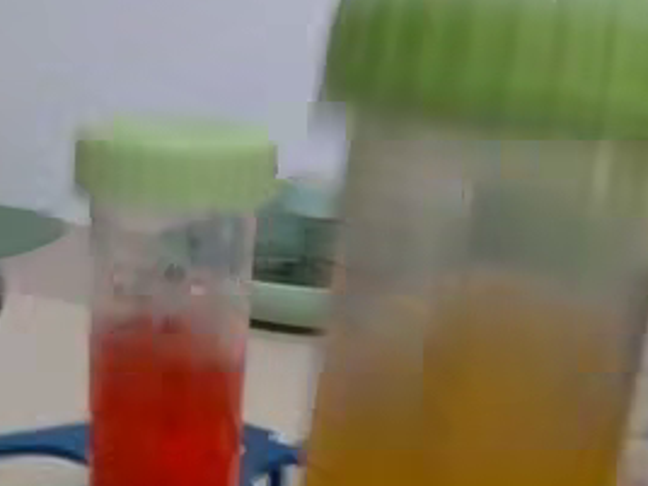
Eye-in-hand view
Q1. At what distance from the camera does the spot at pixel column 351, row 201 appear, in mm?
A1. around 74 mm

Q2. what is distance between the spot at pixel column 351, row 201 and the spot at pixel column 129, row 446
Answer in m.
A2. around 0.102 m

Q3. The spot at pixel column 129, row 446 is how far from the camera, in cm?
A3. around 16.2 cm

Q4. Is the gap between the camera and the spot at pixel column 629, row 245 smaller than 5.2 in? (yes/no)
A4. yes

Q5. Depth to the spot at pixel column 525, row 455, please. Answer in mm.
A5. around 75 mm

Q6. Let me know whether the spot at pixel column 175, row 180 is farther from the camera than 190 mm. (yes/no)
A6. no

